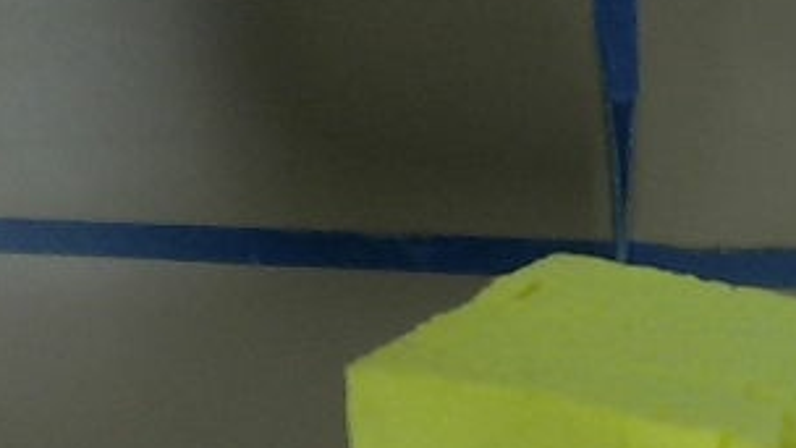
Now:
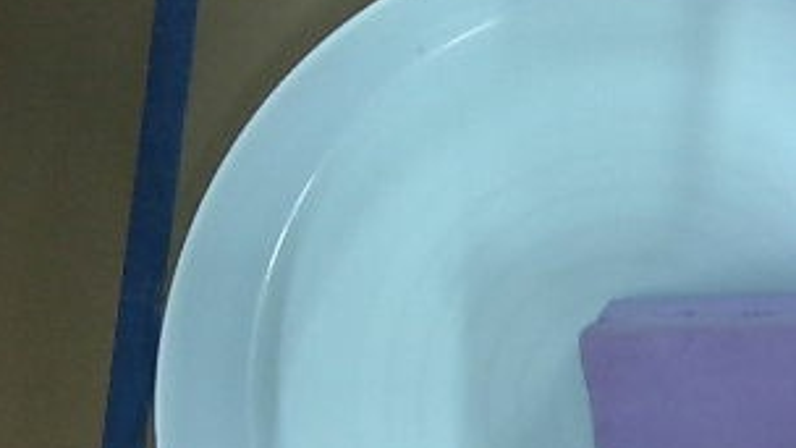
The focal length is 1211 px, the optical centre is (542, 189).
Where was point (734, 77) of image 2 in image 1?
out of view
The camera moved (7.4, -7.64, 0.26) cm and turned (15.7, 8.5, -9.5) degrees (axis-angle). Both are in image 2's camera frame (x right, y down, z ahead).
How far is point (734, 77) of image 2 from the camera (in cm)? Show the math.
Same point in image 1: out of view, so can't triangulate
Estimated depth ≈ 24.1 cm
